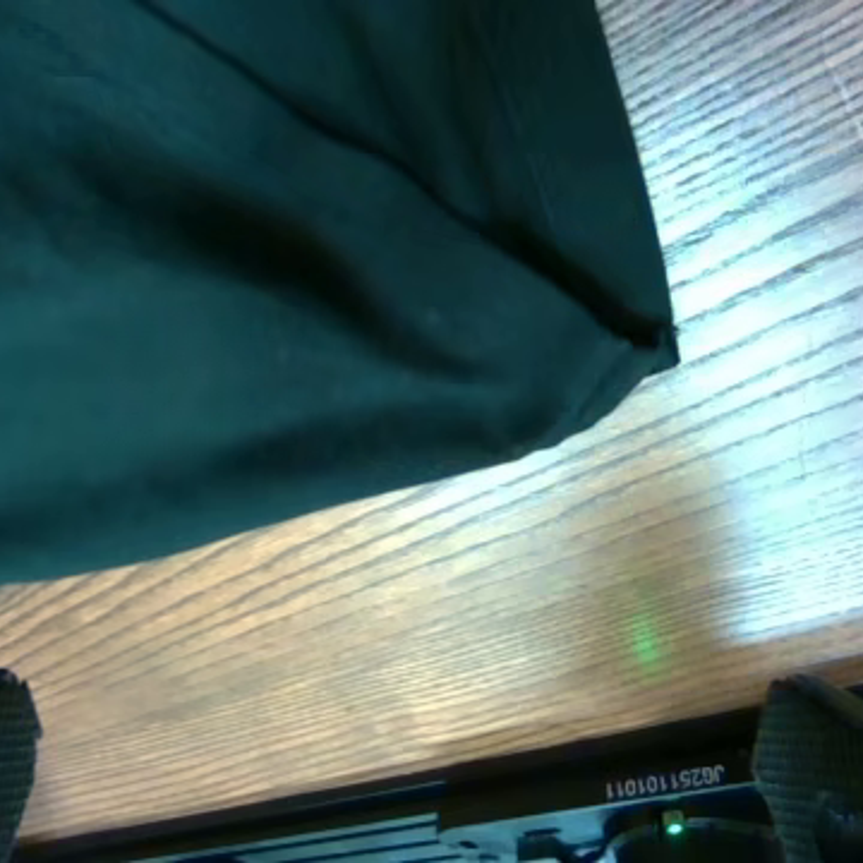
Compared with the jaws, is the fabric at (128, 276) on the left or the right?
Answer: Left
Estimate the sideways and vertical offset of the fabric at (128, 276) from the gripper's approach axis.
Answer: Left 0.057 metres, up 0.032 metres
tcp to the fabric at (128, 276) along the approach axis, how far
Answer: 0.089 metres
